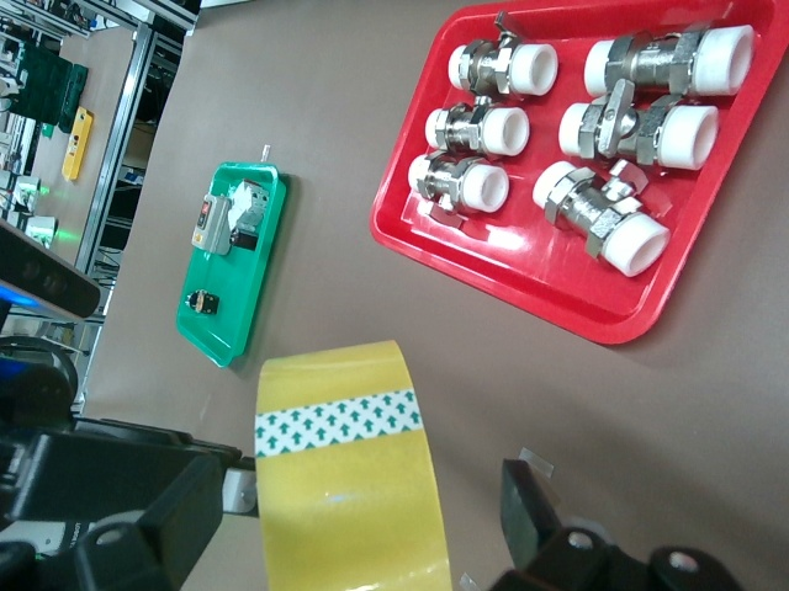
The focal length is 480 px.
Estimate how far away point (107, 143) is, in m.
1.87
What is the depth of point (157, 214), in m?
1.22
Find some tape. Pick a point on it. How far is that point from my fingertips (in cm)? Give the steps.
Where the fingertips would meet: at (366, 471), depth ≈ 16.4 cm
Tape: at (349, 505), depth ≈ 15.1 cm
Forward = object depth - fingertip depth = 15.1 - 16.4 = -1.3 cm
Right of the fingertips ≈ -0.4 cm
Down from the fingertips ≈ 0.6 cm
Straight-line distance = √(forward² + right² + down²) = √((-1.3)² + (-0.4)² + 0.6²) = 1.5 cm
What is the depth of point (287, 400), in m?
0.17
